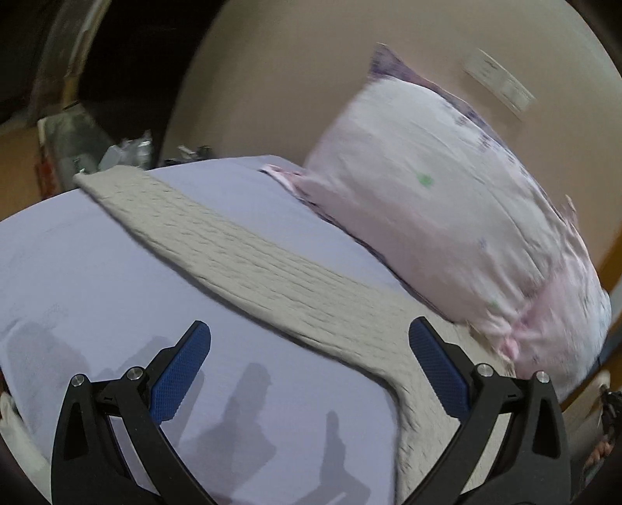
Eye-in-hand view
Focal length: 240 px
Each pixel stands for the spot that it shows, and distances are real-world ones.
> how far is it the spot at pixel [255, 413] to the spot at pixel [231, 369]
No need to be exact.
About 3 cm
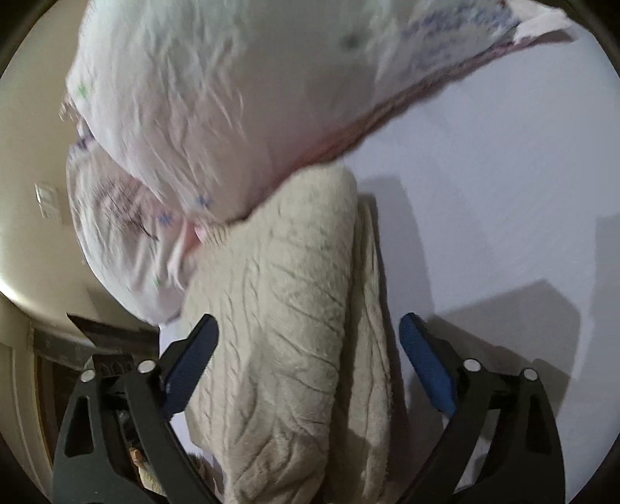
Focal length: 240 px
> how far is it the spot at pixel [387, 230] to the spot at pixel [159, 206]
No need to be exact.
About 30 cm
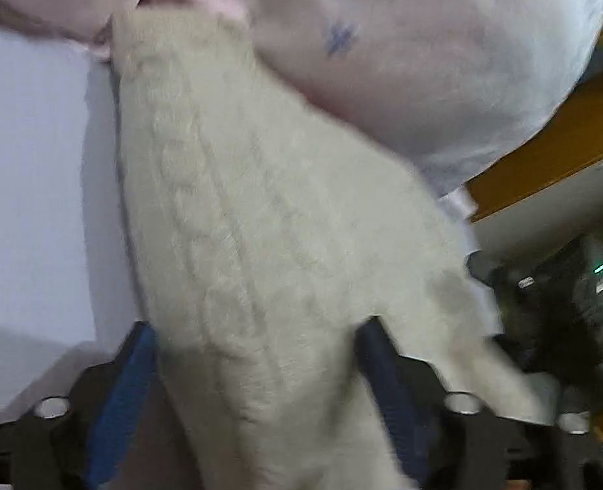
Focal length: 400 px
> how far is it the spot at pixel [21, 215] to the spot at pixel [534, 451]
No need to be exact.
About 15 cm
